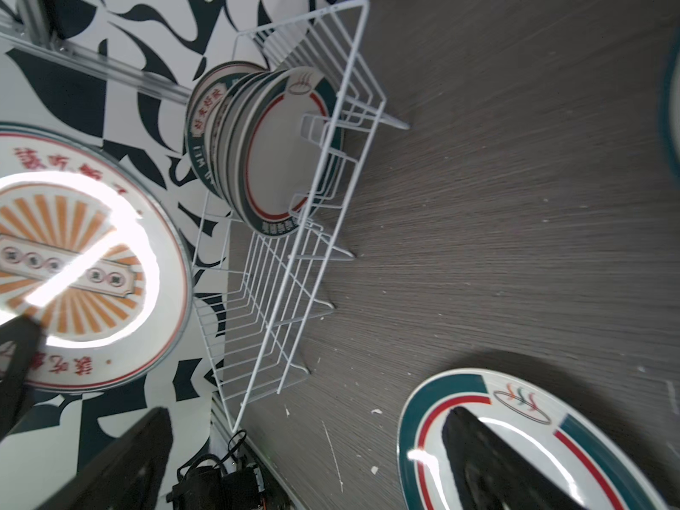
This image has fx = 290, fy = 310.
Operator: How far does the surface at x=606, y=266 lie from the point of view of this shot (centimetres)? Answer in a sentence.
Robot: The z-distance from the camera to the surface at x=606, y=266 is 19.9 centimetres.
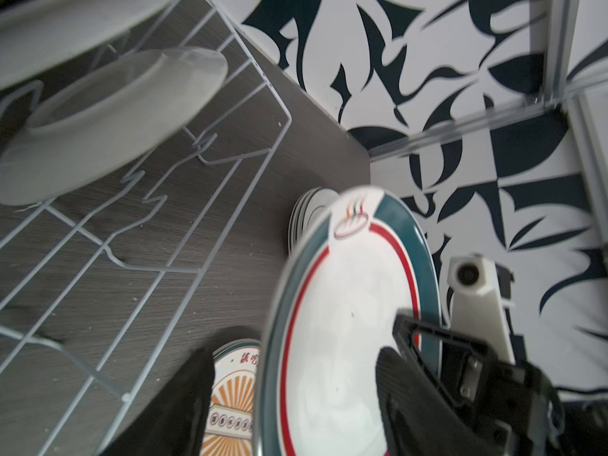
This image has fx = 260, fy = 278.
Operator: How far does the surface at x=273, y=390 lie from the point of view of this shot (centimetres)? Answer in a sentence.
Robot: The z-distance from the camera to the surface at x=273, y=390 is 9.5 centimetres.
